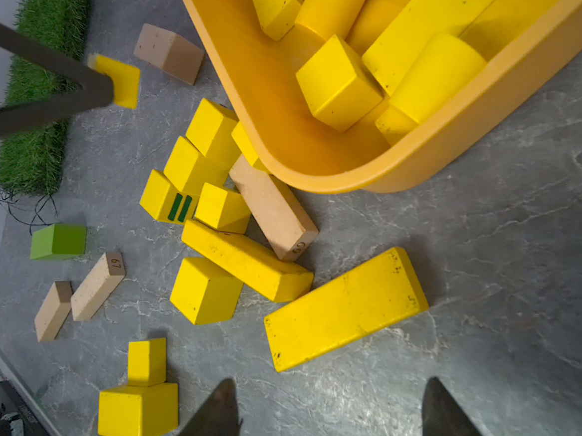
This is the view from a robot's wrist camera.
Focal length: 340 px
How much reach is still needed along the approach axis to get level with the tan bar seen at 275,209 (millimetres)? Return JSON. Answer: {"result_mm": 119}
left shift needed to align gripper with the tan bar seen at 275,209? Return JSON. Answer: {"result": true}
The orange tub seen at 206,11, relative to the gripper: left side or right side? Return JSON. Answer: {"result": "left"}
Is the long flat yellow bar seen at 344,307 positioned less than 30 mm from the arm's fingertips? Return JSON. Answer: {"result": false}
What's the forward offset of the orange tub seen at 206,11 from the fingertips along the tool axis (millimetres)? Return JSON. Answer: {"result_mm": 153}
